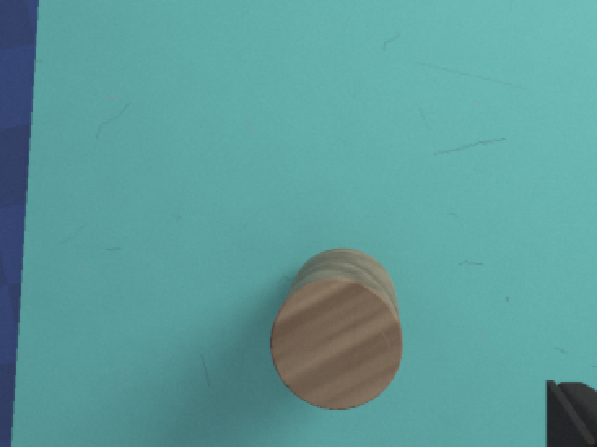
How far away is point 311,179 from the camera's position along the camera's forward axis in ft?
0.963

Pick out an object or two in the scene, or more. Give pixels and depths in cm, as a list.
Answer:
- cylinder (339,330): 23.9 cm

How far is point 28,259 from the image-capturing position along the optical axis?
304 mm

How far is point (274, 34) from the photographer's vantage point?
0.947ft

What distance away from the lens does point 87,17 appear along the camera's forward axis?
0.962 ft

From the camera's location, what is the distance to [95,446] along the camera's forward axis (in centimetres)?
31.0

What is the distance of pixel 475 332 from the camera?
0.295m
